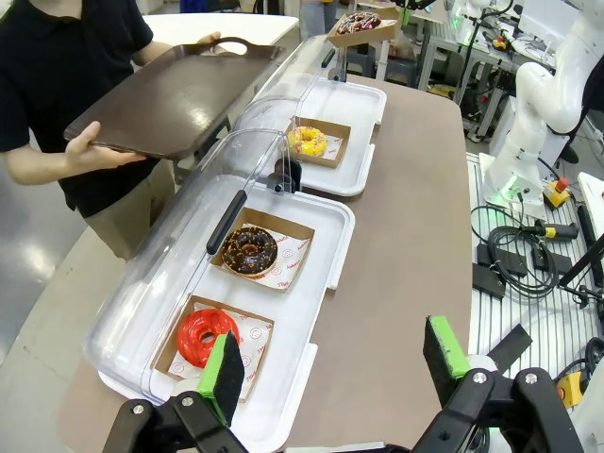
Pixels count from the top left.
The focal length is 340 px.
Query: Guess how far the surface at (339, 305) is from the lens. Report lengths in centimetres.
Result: 54.2 centimetres.
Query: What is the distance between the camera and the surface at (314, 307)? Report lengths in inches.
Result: 20.7 inches.
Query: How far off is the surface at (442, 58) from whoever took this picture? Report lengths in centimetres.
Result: 281.8 centimetres.
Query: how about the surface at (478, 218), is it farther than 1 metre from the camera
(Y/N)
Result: N.
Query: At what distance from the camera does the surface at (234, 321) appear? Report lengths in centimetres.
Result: 48.4 centimetres.
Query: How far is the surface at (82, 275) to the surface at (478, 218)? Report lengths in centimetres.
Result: 174.5 centimetres.
